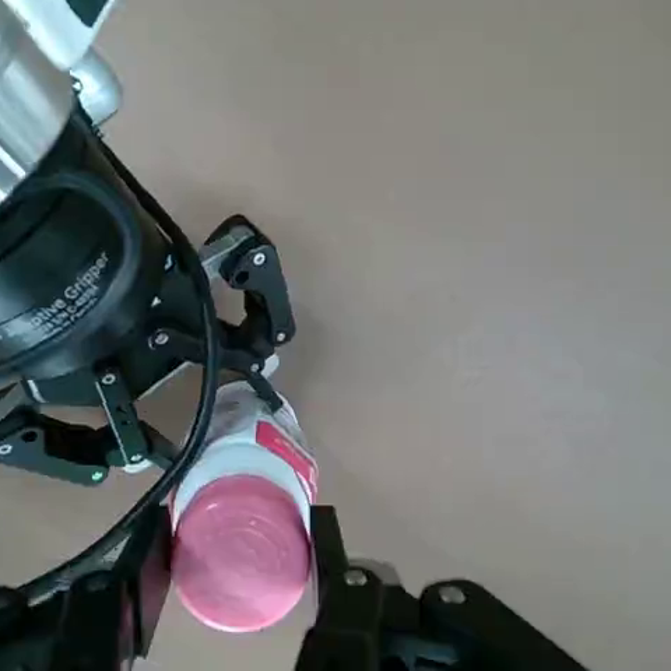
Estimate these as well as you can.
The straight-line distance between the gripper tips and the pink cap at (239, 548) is 0.9 cm.
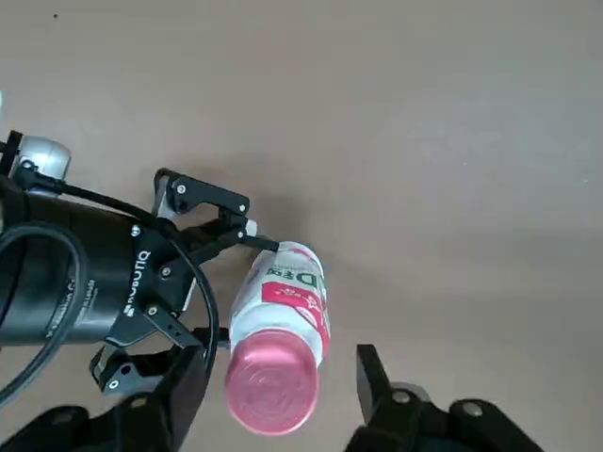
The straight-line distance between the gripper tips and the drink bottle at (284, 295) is 3.9 cm.
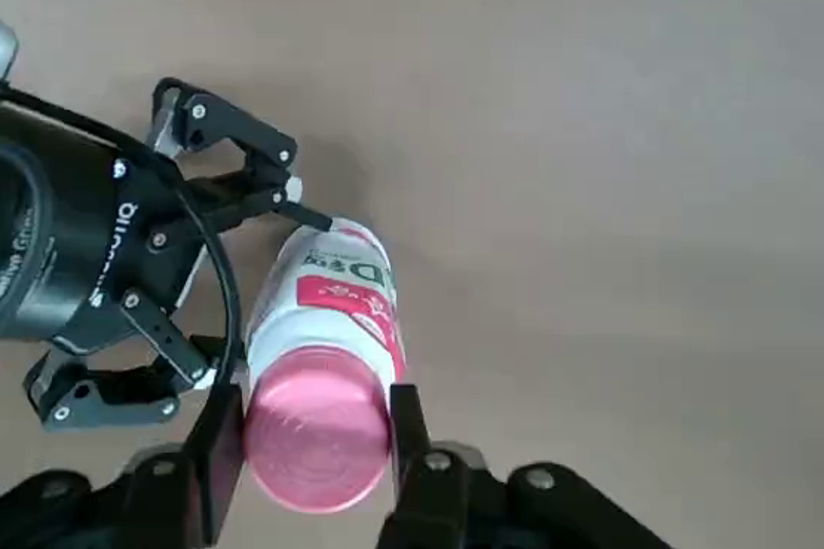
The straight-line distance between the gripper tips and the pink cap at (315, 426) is 0.7 cm.
